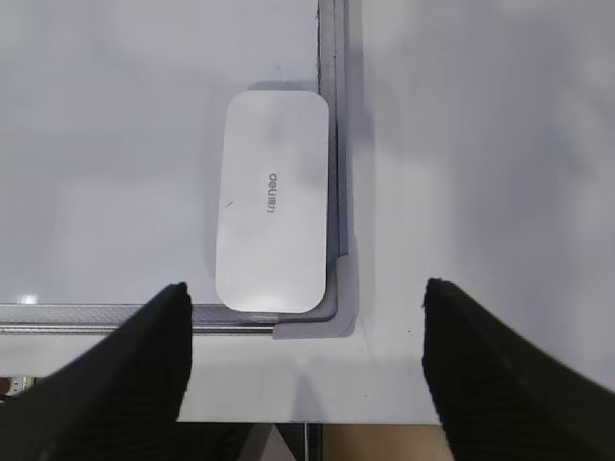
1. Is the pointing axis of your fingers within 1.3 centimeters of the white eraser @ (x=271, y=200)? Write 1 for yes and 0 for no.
0
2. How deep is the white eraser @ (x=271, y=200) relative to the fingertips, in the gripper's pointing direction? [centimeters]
14.0 centimeters
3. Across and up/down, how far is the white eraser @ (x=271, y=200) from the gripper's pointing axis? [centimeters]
1.6 centimeters to the left / 2.8 centimeters down
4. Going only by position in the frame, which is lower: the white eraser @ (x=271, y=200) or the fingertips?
the fingertips
